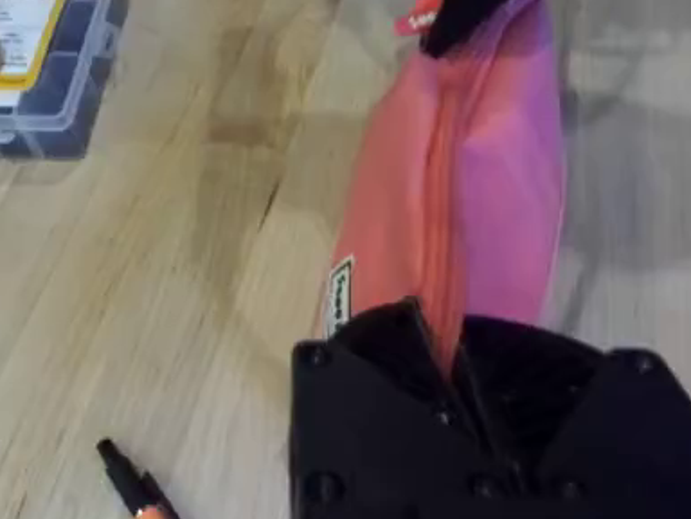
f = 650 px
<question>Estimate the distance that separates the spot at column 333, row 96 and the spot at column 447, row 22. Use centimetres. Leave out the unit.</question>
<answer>13.4</answer>
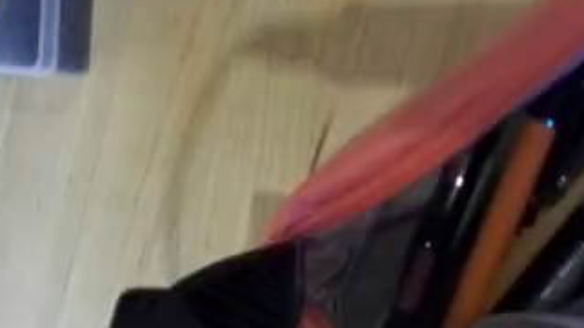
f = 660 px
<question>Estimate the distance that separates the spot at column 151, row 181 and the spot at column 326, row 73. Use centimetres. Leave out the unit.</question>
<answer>8.7</answer>
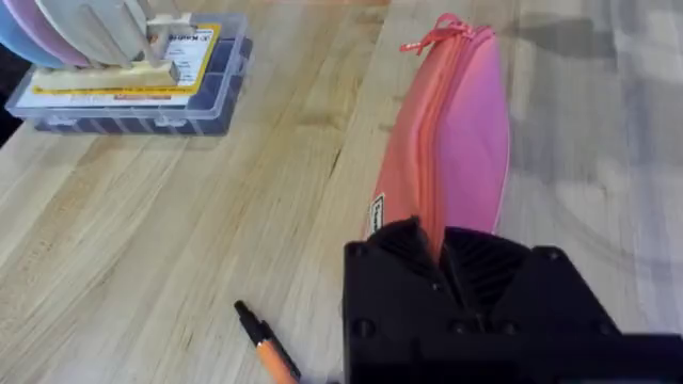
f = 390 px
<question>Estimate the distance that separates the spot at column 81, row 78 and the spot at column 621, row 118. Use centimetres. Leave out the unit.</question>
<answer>47.2</answer>
